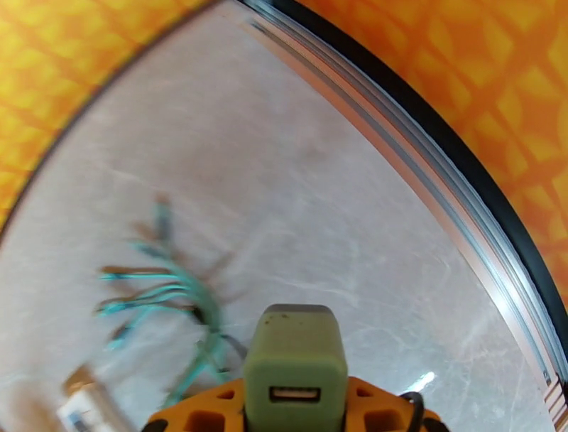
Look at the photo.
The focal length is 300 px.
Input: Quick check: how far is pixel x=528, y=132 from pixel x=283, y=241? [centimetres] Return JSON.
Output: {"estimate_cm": 21.3}
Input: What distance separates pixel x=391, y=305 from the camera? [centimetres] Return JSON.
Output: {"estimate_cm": 22.1}
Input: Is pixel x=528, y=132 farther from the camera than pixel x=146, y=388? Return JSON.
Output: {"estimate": false}
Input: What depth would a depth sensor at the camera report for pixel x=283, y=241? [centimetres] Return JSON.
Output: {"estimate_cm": 23.2}
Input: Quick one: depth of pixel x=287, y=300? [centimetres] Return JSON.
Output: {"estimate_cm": 22.7}
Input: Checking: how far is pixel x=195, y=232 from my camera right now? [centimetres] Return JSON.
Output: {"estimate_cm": 23.8}
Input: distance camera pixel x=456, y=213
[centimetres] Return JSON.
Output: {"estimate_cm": 22.9}
